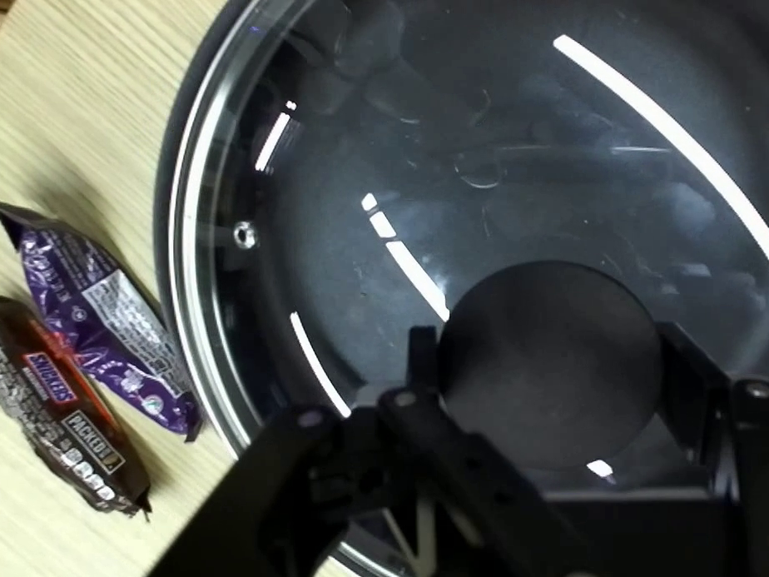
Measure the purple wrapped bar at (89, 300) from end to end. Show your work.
Physical size ≈ 13.1 cm
Opposite edges: (17, 207), (195, 437)
Apparent size = √((195 - 17)² + (437 - 207)²) = 291 px
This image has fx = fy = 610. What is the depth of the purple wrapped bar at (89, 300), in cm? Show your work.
Distance = focal length × physical size / apparent size = 610 × 13.1 / 291 = 27.5 cm
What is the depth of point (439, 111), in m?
0.249
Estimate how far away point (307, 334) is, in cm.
27.7
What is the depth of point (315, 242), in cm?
26.7
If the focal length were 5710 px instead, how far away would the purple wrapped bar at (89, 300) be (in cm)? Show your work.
Distance = focal length × physical size / apparent size = 5710 × 13.1 / 291 = 257.0 cm
